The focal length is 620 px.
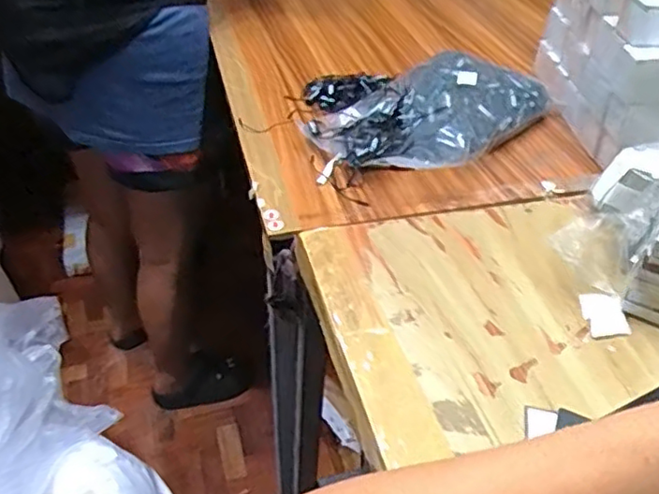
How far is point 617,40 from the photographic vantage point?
0.610m

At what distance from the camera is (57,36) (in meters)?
0.831

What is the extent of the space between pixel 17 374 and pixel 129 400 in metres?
0.638

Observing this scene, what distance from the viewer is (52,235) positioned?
5.981 feet

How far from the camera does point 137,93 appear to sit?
0.893m

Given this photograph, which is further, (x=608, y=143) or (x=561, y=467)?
(x=608, y=143)

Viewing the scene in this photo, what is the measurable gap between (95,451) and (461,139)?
0.639 m

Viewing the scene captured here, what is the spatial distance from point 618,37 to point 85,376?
4.422 ft

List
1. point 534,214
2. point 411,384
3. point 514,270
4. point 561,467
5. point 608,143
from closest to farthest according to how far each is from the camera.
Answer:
point 561,467, point 411,384, point 514,270, point 534,214, point 608,143

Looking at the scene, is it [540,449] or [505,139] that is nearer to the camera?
[540,449]

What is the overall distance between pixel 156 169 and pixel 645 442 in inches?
34.60

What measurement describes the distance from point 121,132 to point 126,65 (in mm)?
119

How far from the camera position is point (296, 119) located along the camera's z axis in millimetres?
719

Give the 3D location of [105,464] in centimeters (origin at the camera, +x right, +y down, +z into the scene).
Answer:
(-30.4, 29.5, 83.7)

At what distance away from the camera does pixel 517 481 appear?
217 mm

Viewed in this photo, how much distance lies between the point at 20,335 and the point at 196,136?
0.388 meters

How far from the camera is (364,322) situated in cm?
46.6

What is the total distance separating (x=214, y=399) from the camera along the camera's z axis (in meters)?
1.431

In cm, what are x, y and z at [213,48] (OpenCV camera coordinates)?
(-16.5, -28.5, 88.3)

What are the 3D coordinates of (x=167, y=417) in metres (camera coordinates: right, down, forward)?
(-0.368, 0.387, 1.396)

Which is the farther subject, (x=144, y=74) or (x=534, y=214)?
(x=144, y=74)

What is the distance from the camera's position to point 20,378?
79.3 centimetres

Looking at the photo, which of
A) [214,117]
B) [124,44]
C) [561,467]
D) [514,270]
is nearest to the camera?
[561,467]
